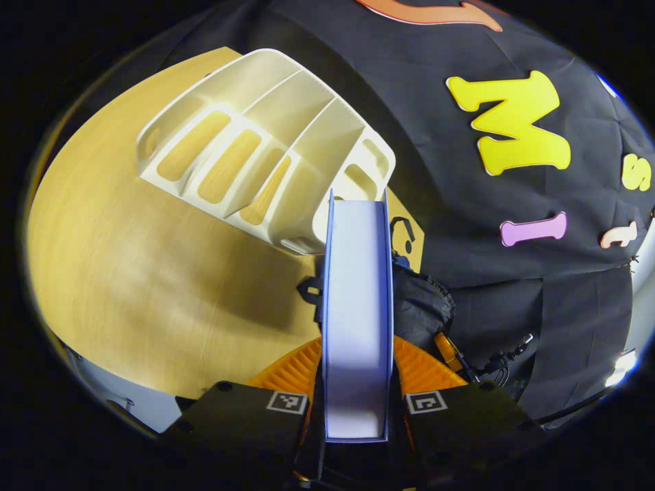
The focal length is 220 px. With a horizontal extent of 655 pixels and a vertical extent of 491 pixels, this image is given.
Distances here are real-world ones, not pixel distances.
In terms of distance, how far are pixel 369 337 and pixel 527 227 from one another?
0.795 metres

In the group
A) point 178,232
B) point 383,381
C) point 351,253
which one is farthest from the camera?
point 178,232

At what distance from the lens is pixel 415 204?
713 millimetres

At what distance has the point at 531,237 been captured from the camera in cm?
52.2

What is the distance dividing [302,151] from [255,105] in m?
0.151

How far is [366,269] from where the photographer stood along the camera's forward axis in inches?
4.62

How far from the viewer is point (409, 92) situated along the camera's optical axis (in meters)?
0.336

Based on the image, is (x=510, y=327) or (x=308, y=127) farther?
(x=510, y=327)

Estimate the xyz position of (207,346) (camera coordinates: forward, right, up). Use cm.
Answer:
(28.8, -21.3, -18.8)

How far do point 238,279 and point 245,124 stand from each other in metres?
0.330

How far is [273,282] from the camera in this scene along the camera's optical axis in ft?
1.278

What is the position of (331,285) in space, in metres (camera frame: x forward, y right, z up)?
(0.115, 0.002, -0.024)

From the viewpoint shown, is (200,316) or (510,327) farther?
(510,327)

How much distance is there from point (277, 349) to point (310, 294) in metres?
0.147

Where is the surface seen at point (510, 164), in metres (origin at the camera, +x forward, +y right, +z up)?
(0.387, 0.479, 0.257)

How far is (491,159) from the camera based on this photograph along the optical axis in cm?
40.6

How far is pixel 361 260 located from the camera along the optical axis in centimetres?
11.9

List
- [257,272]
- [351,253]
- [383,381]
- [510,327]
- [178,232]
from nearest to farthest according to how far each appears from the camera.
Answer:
[383,381], [351,253], [178,232], [257,272], [510,327]

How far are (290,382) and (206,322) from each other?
0.961ft

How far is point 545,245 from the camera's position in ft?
1.686

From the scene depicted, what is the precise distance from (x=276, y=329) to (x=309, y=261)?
17.1 cm

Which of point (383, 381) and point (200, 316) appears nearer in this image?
point (383, 381)

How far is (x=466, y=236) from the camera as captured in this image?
2.467ft
